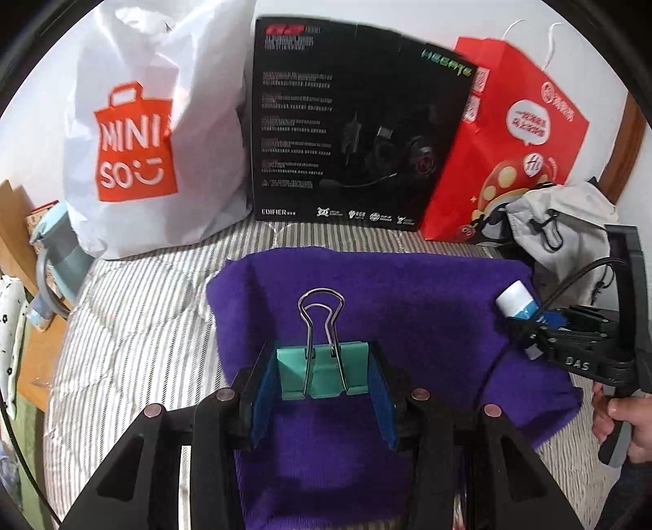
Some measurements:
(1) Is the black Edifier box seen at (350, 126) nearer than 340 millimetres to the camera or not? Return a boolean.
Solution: True
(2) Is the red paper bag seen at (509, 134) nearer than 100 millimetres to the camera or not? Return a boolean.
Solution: False
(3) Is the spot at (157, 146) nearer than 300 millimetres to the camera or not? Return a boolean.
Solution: True
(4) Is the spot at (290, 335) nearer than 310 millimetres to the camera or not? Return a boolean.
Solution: True
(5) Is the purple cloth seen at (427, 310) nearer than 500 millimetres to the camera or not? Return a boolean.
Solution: True
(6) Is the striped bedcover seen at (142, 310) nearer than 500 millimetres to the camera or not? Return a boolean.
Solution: True
